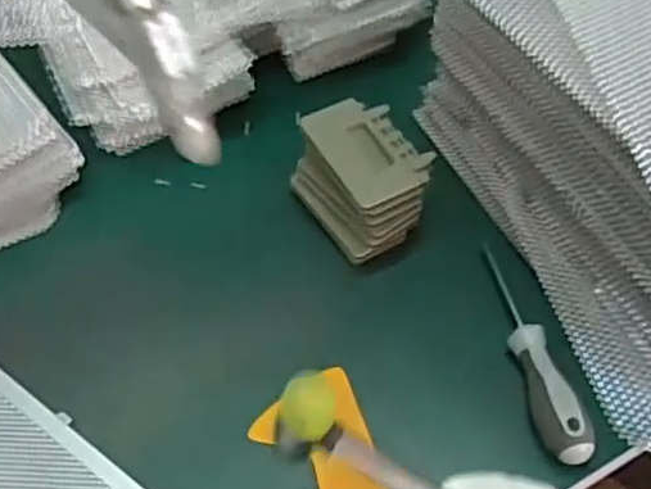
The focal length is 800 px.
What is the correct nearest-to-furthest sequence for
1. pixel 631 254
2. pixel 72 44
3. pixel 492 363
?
pixel 631 254, pixel 492 363, pixel 72 44

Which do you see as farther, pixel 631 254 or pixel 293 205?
pixel 293 205

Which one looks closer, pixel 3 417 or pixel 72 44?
pixel 3 417

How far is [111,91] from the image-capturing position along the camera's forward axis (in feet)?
1.791

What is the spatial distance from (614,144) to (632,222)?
4.4cm

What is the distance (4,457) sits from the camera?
0.452 metres

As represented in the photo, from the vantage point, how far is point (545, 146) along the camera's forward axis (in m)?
0.477

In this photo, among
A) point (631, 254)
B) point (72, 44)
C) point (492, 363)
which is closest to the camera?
point (631, 254)

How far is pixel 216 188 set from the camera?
22.42 inches

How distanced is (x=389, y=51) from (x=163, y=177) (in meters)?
0.222

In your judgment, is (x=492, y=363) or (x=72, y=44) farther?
(x=72, y=44)

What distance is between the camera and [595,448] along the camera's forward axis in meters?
0.435

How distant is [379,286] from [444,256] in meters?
0.048

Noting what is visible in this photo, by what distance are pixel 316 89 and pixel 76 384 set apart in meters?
0.298

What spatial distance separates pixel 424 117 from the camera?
1.964 ft

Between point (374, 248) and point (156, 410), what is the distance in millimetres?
172

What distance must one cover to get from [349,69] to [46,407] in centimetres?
35.9

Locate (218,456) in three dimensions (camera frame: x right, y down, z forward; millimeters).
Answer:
(-65, 129, 477)

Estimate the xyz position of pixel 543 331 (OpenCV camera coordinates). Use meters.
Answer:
(0.131, 0.052, 0.475)

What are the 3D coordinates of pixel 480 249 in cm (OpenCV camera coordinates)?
(10.3, 0.4, 53.1)

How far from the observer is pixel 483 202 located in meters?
0.556

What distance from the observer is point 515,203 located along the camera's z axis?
0.529 m

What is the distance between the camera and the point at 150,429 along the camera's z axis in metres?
0.479
